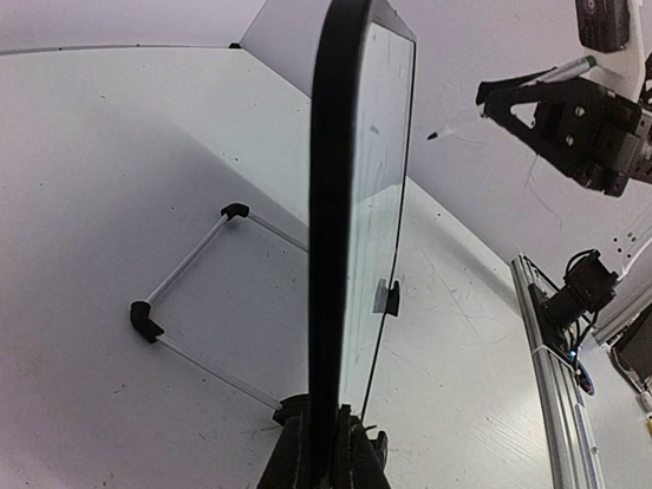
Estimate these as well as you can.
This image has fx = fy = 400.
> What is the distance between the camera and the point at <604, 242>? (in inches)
I'd estimate 27.7in.
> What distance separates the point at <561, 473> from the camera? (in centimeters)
Estimated at 33.1cm.
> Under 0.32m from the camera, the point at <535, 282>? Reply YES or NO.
NO
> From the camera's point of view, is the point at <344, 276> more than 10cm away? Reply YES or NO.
NO
